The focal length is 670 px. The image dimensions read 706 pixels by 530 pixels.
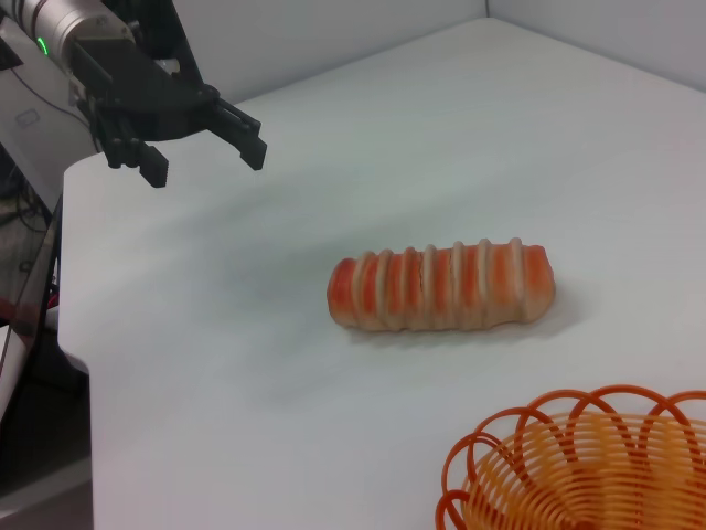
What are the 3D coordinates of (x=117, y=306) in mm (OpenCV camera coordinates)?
(-222, 36, 615)

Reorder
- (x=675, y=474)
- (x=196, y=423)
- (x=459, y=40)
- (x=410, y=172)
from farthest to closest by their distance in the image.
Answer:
1. (x=459, y=40)
2. (x=410, y=172)
3. (x=196, y=423)
4. (x=675, y=474)

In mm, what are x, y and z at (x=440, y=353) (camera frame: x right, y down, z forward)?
(56, 61, 464)

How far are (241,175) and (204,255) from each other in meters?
0.151

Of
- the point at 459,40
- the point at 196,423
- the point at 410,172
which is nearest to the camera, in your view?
the point at 196,423

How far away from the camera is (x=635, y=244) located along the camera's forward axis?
494 millimetres

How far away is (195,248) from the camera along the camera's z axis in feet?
2.172

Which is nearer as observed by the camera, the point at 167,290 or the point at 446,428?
the point at 446,428

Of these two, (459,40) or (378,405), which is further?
(459,40)

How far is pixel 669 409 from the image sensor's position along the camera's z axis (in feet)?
1.179

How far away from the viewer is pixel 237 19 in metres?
0.890

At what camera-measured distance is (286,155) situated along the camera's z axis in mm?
780

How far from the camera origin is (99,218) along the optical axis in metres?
0.770

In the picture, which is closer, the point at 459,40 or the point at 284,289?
the point at 284,289

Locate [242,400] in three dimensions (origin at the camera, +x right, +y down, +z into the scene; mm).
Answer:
(-85, 96, 480)

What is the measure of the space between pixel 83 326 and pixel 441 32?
26.18 inches

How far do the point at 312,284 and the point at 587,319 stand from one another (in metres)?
0.228

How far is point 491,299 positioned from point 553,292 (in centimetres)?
4.7

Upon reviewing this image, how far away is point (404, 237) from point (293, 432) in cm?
20.9

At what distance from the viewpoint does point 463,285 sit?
453mm

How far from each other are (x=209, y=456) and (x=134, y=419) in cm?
8.1

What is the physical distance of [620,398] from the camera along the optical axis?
395mm

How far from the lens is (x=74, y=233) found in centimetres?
75.2
